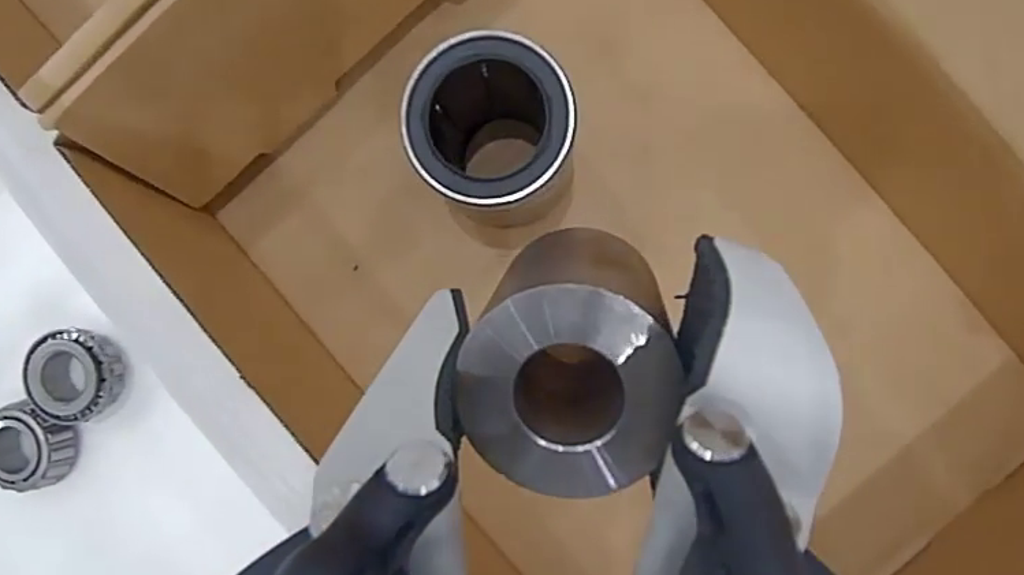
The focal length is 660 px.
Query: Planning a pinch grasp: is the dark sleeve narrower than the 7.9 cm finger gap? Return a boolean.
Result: true
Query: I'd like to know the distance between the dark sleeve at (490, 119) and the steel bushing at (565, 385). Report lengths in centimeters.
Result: Approximately 13.9 cm.
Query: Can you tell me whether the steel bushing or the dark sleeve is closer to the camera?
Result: The steel bushing sits closer.
